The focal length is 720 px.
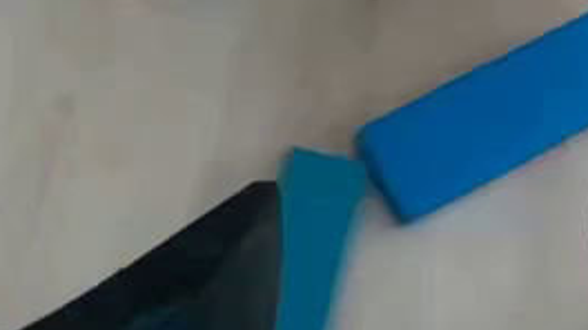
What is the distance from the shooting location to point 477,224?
0.693 ft

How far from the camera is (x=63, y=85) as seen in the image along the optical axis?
0.236 metres

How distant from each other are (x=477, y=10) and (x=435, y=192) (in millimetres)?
69

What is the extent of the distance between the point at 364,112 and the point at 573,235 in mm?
72

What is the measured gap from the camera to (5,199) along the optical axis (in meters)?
0.226

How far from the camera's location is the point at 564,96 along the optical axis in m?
0.207

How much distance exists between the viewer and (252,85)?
231 mm

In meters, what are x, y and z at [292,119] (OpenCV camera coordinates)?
(0.000, -0.015, 0.226)

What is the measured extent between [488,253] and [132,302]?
155mm

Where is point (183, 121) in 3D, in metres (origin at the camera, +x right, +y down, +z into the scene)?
(-0.033, -0.014, 0.229)

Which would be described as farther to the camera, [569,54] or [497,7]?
[497,7]

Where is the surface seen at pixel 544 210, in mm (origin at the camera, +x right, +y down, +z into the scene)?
(75, 13, 211)

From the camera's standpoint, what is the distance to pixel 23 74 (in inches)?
9.37

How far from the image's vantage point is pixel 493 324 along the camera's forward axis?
0.665ft

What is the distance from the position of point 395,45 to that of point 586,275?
0.091 m

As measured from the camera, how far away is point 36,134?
231 millimetres

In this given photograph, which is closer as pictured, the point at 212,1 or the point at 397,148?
the point at 397,148

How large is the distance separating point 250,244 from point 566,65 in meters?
0.155

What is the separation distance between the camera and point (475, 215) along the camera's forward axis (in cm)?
21.2

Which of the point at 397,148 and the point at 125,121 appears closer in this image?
the point at 397,148

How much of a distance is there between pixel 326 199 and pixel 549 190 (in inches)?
2.66
